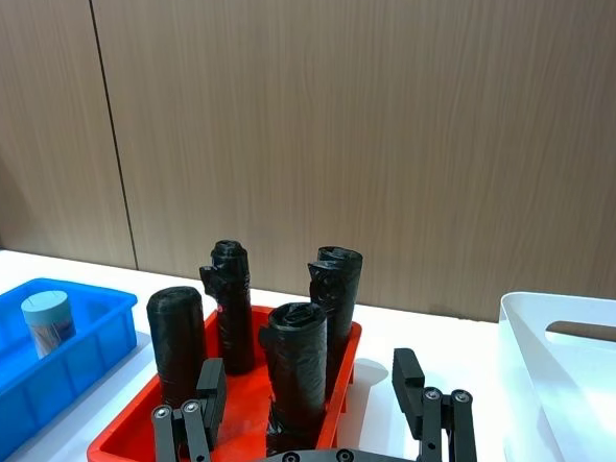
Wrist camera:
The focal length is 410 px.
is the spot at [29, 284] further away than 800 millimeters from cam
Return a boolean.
false
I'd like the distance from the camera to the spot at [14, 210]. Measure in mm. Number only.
796
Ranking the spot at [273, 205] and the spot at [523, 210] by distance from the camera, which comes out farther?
spot at [273, 205]
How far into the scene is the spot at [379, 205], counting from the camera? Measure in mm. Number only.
583
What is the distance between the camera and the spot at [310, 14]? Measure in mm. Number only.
527
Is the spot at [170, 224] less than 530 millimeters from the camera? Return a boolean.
false
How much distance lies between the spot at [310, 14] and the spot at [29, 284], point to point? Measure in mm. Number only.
524
